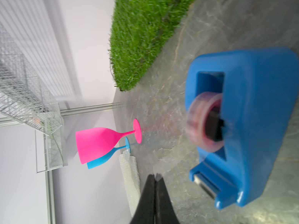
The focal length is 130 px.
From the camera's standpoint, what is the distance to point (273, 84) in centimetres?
7.0

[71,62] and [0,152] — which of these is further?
[0,152]

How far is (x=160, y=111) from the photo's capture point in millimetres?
257

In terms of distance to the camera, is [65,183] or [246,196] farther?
[65,183]

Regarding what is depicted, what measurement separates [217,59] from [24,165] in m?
0.986

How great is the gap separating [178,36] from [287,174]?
176 mm

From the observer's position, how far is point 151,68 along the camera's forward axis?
0.876 ft

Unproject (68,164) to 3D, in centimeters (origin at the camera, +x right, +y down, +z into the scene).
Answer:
(-46.7, 28.4, 77.0)

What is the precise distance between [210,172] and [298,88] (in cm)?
8.6

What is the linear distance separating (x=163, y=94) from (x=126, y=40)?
116 mm

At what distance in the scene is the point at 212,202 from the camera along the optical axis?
0.167 m

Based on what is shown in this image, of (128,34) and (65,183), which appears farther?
(65,183)

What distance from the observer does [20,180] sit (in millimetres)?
689

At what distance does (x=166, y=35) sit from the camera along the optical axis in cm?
18.6

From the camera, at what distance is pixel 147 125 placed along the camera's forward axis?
331mm

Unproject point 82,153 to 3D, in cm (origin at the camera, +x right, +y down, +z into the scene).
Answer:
(-16.4, 9.5, 32.4)

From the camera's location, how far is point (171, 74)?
0.206 m
